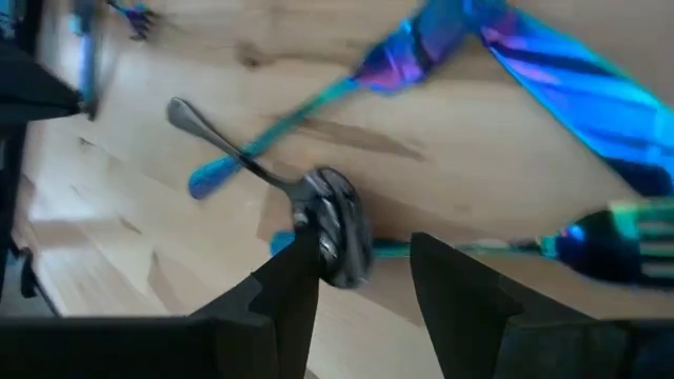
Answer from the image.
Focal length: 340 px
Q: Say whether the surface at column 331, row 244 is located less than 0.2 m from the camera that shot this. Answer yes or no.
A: yes
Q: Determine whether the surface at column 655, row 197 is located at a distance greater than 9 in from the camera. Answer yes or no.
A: no
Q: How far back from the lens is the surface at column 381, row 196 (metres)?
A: 0.146 m
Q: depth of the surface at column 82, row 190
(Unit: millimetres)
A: 344 mm
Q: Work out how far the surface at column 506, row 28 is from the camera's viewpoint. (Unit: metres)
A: 0.117 m
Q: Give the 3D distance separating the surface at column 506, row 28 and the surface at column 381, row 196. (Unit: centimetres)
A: 7.6 cm
